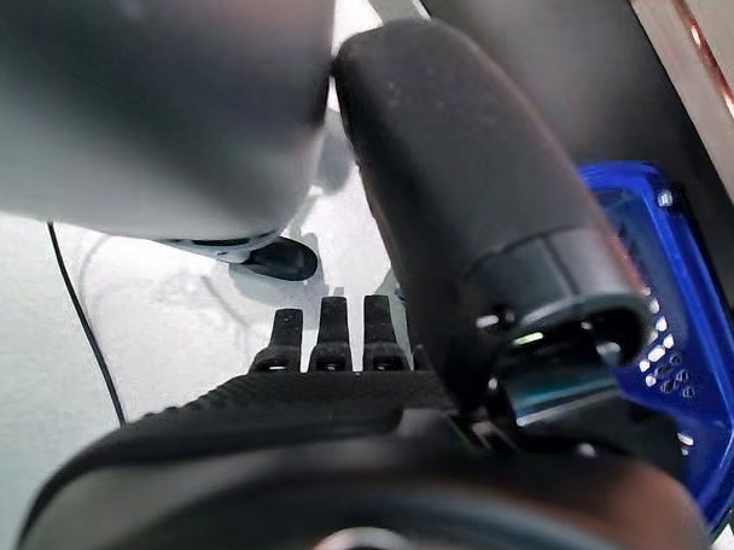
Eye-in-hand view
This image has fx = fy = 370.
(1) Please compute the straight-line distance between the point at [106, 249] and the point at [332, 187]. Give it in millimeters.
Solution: ~372 mm
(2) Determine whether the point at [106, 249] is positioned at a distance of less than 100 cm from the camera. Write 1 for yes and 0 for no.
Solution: 1
